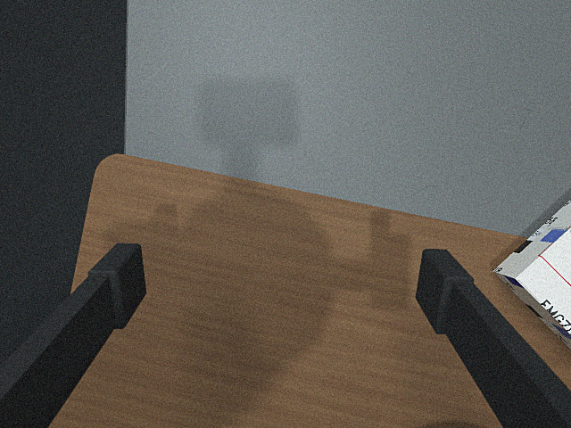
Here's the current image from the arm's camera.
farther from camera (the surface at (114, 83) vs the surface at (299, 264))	surface at (114, 83)
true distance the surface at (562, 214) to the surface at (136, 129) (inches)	8.7
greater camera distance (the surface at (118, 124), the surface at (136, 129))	surface at (118, 124)
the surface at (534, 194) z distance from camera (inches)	7.6
